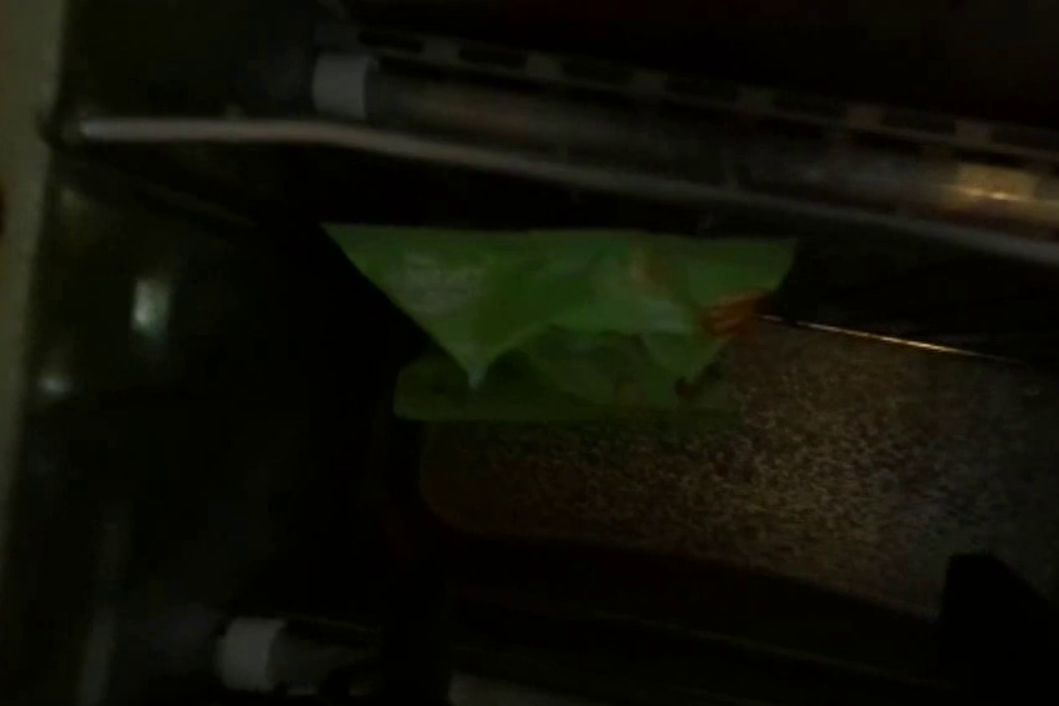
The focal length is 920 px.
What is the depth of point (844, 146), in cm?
17.5
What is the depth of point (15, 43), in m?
0.099
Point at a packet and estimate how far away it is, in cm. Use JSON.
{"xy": [553, 313], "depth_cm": 14.9}
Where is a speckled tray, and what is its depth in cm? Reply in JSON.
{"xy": [878, 462], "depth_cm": 30.8}
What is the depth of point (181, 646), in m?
0.175
